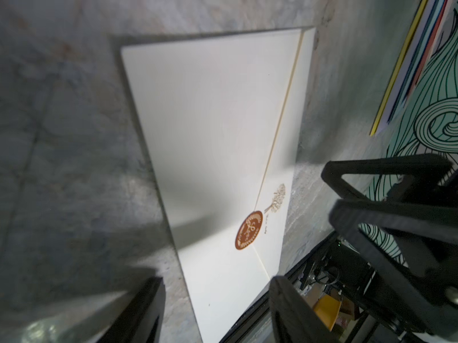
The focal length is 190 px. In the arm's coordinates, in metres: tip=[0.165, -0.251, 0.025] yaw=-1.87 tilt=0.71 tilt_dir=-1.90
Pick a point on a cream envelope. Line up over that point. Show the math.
Cream envelope: pixel (218, 92)
Spot straight below the gripper: (191, 255)
Error right in the picture ≈ 0.019 m
Error up in the picture ≈ 0.080 m
Picture right, in the arm's axes = (cos(yaw), sin(yaw)) = (cos(-1.87), sin(-1.87)) = (-0.295, -0.956)
Picture up, in the arm's axes = (-sin(yaw), cos(yaw)) = (0.956, -0.295)
Move = error right × picture right + error up × picture up = 0.019 × (-0.295, -0.956) + 0.080 × (0.956, -0.295) = (0.071, -0.042) m
Target = tip + move = (0.165, -0.251) + (0.071, -0.042) = (0.236, -0.293) m
Distance to move = √(0.071² + (-0.042)²) = 0.082 m
Lined up before moving (within 0.02 m)? 0.082 ≥ 0.02, so no
